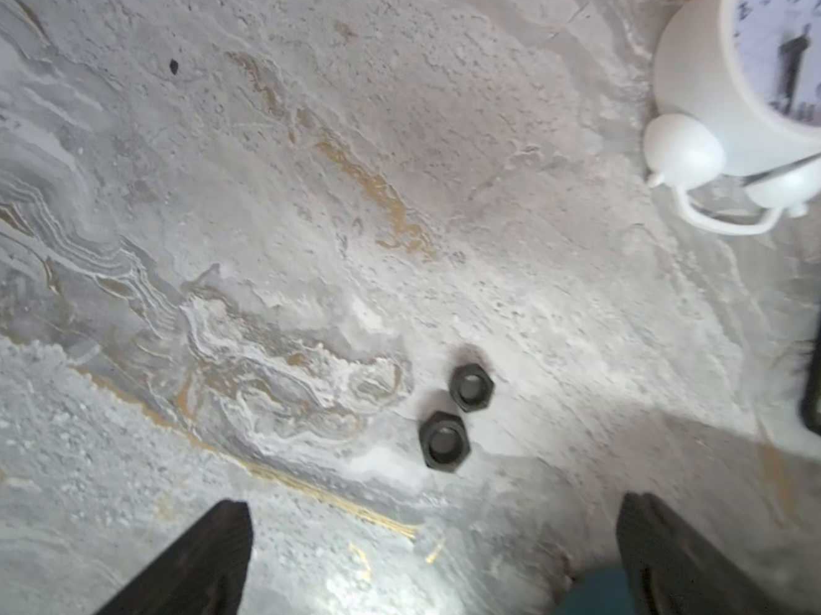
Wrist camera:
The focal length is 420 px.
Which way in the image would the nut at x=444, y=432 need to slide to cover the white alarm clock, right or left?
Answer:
right
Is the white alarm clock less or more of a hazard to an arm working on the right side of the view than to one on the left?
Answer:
more
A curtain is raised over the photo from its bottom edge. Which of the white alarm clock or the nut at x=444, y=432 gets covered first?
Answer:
the nut
